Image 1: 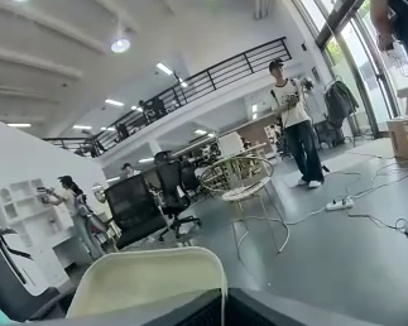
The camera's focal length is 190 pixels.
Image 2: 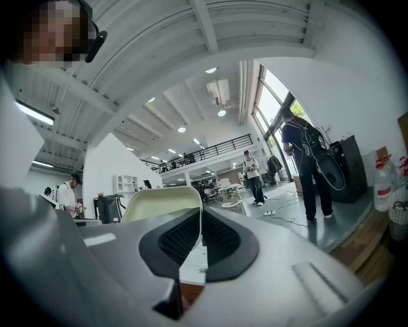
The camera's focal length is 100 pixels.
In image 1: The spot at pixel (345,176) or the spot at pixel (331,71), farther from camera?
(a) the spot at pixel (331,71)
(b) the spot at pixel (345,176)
a
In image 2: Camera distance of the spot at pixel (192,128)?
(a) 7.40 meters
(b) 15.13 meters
a
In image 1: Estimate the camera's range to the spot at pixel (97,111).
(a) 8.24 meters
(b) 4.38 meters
a
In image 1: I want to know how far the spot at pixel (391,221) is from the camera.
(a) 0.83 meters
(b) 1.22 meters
a
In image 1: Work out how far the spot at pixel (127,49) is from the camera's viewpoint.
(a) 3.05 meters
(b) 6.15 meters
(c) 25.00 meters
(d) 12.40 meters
b
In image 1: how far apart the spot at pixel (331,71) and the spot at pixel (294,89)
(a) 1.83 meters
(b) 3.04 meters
b
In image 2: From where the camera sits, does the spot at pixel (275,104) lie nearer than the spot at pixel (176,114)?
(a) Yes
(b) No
a
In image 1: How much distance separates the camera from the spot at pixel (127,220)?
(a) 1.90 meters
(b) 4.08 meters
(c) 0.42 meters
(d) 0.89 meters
a
